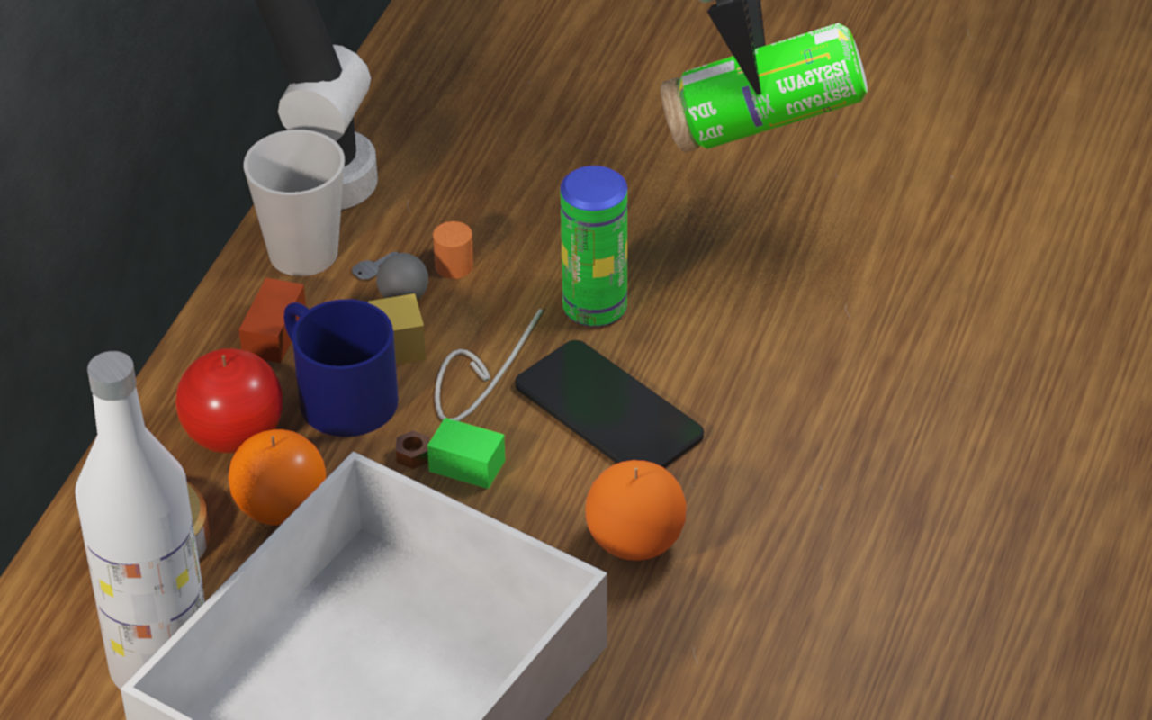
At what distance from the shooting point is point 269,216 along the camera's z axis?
2.40 metres

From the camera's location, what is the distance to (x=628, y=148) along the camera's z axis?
100.66 inches

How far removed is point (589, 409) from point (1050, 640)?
0.41 metres

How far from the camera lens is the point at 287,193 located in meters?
2.37

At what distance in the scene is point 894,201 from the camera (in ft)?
8.21

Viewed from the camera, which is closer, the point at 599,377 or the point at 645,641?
the point at 645,641

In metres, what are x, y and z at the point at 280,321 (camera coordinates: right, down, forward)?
(-0.239, -0.031, 2.361)

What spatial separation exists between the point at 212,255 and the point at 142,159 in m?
0.26

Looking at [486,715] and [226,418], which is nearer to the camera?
[486,715]

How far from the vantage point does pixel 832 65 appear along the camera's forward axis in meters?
2.27

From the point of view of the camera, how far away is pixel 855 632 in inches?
84.94

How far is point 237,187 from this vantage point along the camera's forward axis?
129.32 inches

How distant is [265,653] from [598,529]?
26.3cm

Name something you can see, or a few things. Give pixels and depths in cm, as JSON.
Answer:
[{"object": "phone", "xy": [608, 406], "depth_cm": 231.8}, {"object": "mug", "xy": [344, 365], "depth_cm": 235.9}]

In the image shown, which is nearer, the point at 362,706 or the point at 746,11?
the point at 362,706

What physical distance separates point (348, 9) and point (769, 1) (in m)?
0.90

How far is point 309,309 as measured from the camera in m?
2.32

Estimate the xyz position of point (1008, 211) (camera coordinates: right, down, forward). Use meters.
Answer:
(0.368, -0.126, 2.491)
